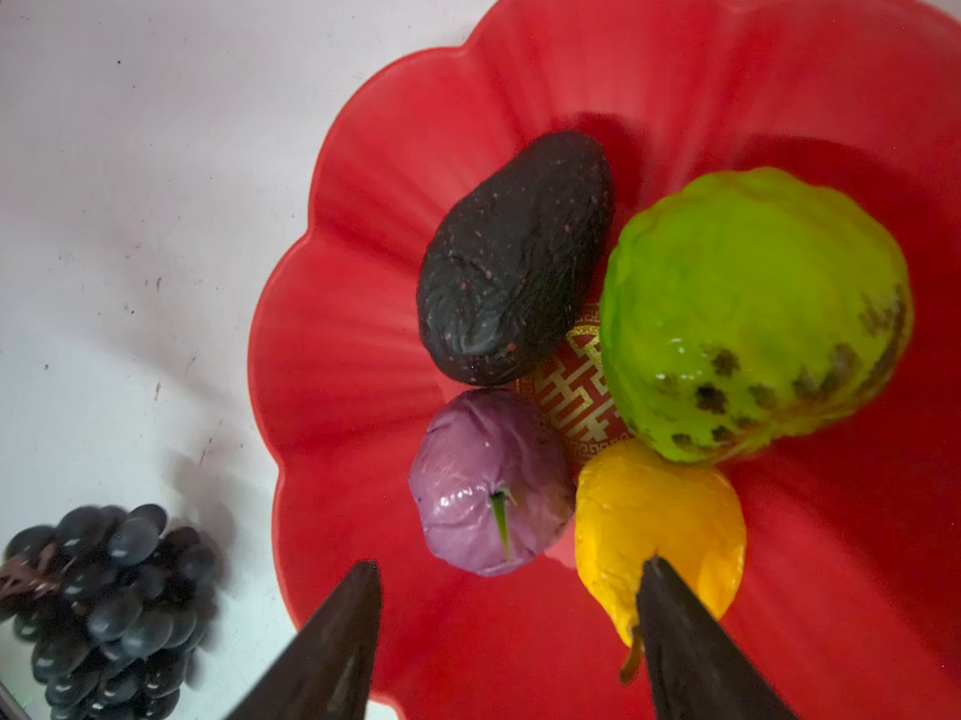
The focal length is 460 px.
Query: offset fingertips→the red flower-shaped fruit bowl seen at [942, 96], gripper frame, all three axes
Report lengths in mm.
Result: 108 to the right, 84 up and 61 forward
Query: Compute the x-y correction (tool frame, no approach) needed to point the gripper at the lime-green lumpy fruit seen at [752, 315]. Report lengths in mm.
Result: 53 to the right and 45 up
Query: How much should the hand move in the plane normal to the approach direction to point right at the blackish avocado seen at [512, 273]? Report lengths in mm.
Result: 2 to the right and 37 up
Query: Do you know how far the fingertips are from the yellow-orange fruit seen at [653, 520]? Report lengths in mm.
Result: 52
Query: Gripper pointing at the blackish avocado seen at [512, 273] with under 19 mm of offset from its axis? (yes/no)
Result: no
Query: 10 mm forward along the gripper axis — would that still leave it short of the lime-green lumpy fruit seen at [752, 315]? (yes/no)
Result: yes
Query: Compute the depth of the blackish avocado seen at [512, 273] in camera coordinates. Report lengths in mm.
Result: 141
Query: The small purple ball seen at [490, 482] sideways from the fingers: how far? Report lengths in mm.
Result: 5 to the left
